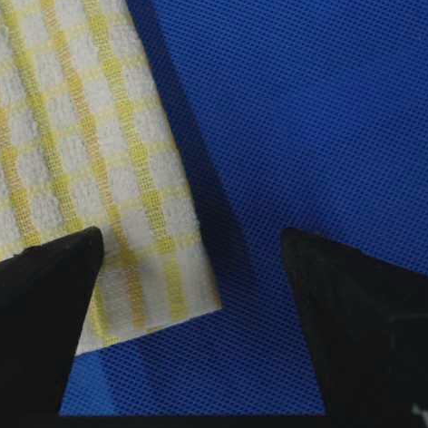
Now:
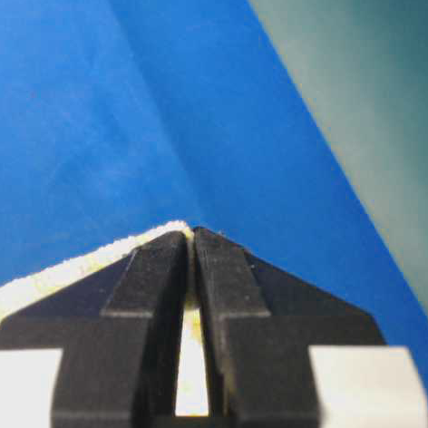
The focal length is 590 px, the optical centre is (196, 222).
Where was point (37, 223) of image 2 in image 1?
out of view
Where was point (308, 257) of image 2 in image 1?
out of view
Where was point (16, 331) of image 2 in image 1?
on the gripper
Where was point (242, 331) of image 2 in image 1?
moved
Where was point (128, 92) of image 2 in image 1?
out of view
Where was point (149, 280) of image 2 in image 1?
on the gripper
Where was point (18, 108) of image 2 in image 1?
out of view
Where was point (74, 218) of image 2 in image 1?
out of view
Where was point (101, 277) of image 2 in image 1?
on the gripper
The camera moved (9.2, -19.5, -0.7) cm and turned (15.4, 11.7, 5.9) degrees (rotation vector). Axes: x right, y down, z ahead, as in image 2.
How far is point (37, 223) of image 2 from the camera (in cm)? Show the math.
Same point in image 1: out of view, so can't triangulate
Depth ≈ 27.6 cm
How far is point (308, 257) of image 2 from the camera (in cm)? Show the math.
Same point in image 1: out of view, so can't triangulate
Depth ≈ 28.3 cm
